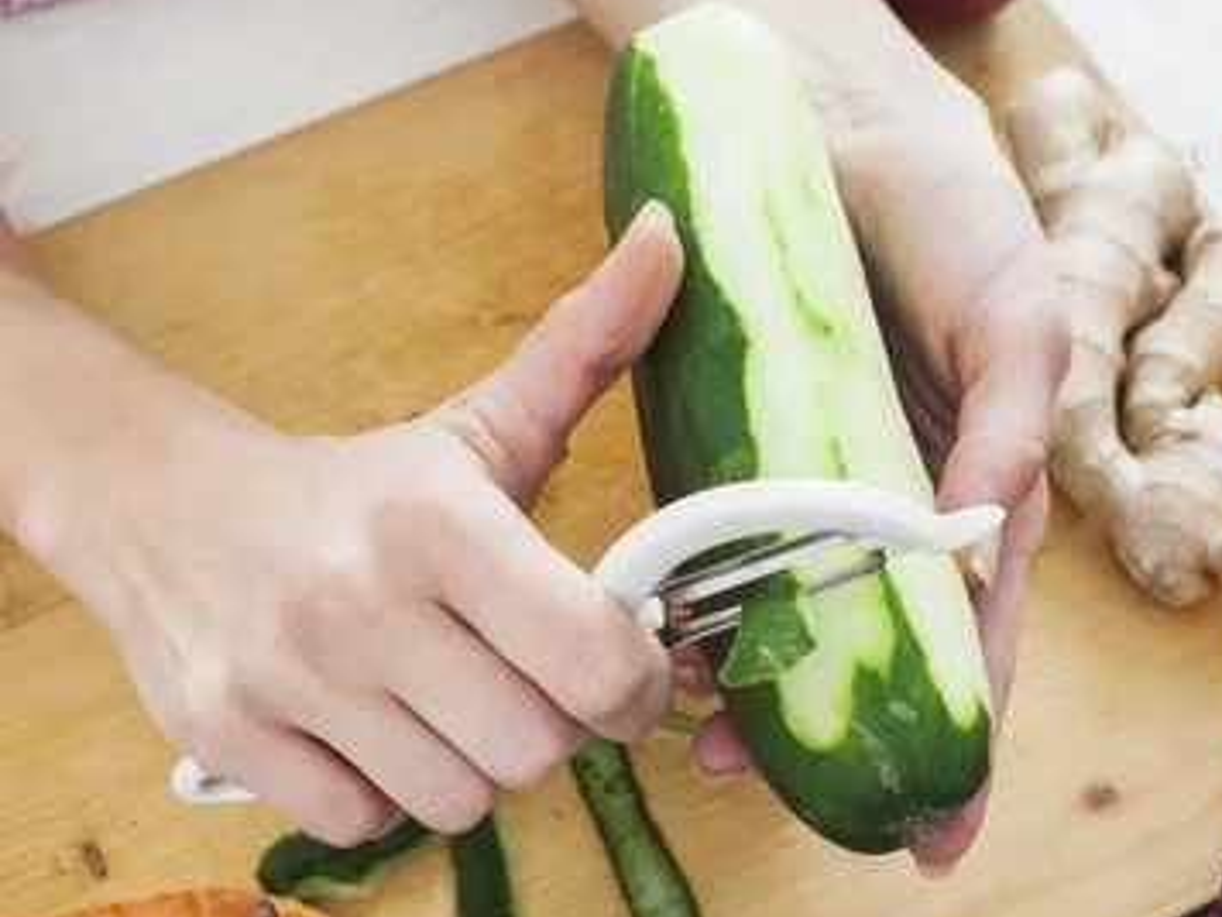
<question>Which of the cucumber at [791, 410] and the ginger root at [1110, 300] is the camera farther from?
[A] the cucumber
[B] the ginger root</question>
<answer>B</answer>
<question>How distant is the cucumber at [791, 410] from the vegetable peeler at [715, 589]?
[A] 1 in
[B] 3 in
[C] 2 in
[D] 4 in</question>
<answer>C</answer>
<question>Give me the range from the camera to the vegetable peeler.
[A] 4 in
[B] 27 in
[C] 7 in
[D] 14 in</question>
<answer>B</answer>
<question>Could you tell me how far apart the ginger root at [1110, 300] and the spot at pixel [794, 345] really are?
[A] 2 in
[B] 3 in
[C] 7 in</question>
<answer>C</answer>
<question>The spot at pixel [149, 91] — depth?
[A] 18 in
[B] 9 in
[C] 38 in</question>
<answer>C</answer>
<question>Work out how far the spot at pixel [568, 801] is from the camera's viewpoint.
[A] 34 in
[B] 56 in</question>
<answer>A</answer>
